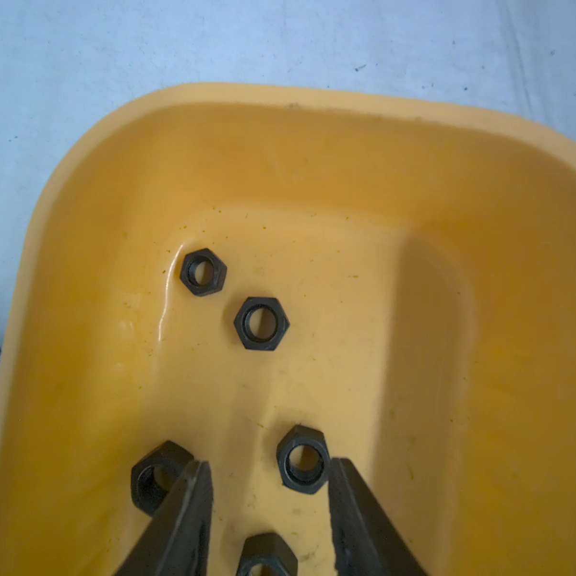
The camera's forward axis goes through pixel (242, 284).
### Report x, y, z in centimetres for the black nut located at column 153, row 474, relative to the camera, with axes x forward, y left, z up.
(13.2, 4.2, -7.2)

